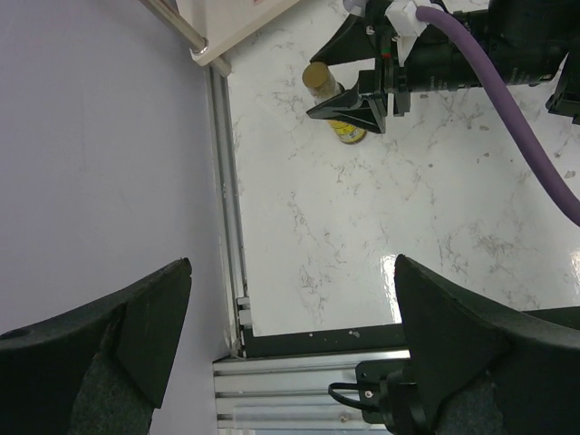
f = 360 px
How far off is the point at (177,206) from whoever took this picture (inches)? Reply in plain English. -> Relative to the camera, the point at (177,206) sits at a depth of 20.5 in.
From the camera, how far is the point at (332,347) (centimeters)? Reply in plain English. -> The z-distance from the camera to the point at (332,347) is 47.4 cm.
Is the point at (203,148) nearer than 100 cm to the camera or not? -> yes
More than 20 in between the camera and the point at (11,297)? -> no
